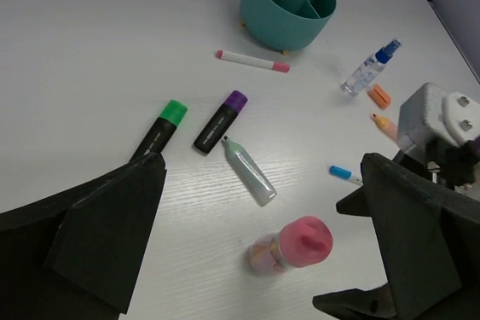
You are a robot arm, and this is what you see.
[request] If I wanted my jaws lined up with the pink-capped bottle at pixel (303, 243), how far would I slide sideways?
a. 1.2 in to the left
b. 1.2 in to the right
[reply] b
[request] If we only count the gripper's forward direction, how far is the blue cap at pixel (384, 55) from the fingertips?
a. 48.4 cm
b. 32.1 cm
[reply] b
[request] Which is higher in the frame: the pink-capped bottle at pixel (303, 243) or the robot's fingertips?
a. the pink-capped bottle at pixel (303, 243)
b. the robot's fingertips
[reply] b
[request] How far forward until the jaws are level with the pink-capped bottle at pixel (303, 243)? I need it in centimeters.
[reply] 1.8 cm
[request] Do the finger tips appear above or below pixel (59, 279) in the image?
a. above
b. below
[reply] a
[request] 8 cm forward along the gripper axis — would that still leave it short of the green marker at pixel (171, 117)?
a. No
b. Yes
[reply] b
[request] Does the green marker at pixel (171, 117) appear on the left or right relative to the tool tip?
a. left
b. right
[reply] a
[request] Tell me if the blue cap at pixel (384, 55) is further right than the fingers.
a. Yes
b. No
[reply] a
